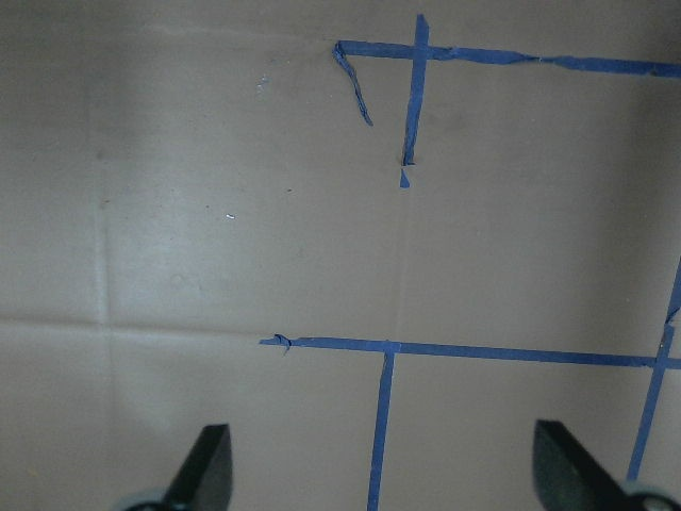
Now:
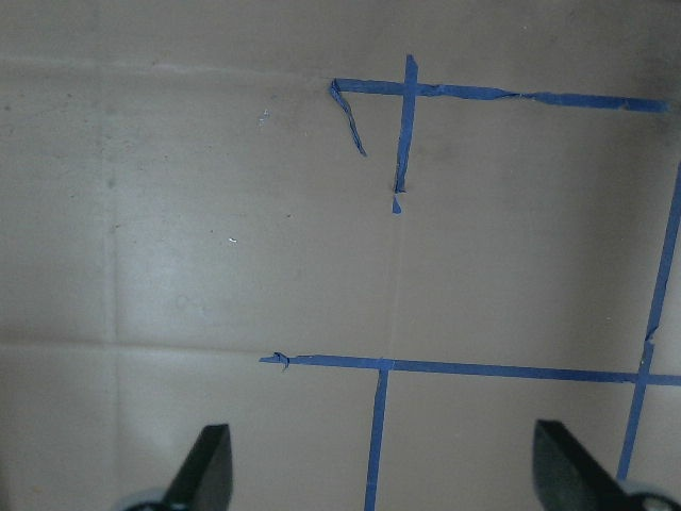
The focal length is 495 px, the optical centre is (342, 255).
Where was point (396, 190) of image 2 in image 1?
[404, 162]
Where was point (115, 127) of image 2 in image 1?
[103, 94]
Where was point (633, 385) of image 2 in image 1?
[651, 370]
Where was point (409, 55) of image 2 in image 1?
[419, 15]
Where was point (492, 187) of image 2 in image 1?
[507, 160]
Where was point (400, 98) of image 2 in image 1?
[410, 62]
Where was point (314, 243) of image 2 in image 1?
[316, 219]
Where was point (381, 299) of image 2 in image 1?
[387, 279]
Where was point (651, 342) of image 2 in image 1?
[672, 324]
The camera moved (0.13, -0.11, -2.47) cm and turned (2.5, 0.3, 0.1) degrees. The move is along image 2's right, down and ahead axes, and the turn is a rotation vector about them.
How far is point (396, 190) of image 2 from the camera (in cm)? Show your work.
Match in image 1: (404, 162)
Lens distortion: small
Corrected for the turn = (404, 162) rotated by (-2.5, -0.3, -0.1) degrees = (401, 184)
Parallax in y = 184 − 190 = -6 px, too small to triangulate
Depth ≈ 42.3 cm
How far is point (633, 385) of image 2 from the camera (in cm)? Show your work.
Match in image 1: (651, 370)
Lens distortion: small
Corrected for the turn = (651, 370) rotated by (-2.5, -0.3, -0.1) degrees = (651, 392)
Parallax in x = 651 − 633 = 18 px
Pixels from centre = 651 − 342 = 309 px
Depth = (focal length × move right − pixels from centre × move ahead) / parallax = (495 × 0.13 − 309 × (-2.47)) / 18 = (64.35 − (-763.23)) / 18 = 827.58 / 18 = 46.0 cm
